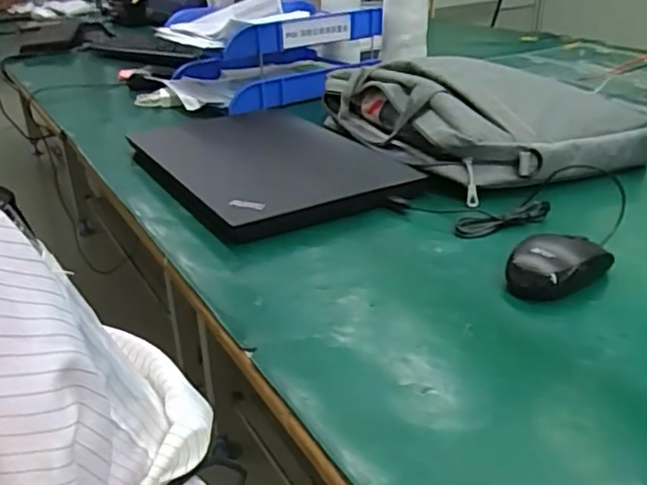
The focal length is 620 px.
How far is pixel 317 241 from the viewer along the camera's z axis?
643mm

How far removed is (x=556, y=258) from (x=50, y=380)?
0.463 metres

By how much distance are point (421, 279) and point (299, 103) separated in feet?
2.042

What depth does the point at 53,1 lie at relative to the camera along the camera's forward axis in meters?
2.302

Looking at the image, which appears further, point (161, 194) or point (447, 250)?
point (161, 194)

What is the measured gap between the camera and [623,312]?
527mm

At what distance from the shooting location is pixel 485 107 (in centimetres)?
82.2

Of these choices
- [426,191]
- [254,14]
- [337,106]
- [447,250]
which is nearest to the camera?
[447,250]

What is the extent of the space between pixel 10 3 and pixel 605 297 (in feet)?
8.404

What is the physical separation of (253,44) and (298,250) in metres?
0.575

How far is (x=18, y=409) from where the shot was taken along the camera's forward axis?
16.7cm

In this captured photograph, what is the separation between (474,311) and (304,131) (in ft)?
1.506

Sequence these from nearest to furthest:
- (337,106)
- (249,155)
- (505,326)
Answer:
(505,326) < (249,155) < (337,106)

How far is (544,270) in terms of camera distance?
0.543 metres

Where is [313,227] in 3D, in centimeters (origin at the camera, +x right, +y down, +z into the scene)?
(-1.1, -1.7, 67.0)

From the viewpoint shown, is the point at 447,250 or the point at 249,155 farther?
the point at 249,155

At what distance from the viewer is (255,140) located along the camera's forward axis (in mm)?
872

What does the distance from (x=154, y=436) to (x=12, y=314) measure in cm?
14.2

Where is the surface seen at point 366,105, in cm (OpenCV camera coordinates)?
(6.2, -20.0, 91.5)

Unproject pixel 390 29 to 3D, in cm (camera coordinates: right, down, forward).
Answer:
(12.8, -41.0, 120.2)

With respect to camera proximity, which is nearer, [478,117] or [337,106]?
[478,117]

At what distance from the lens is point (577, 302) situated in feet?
1.778

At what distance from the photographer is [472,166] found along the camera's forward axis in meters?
0.739
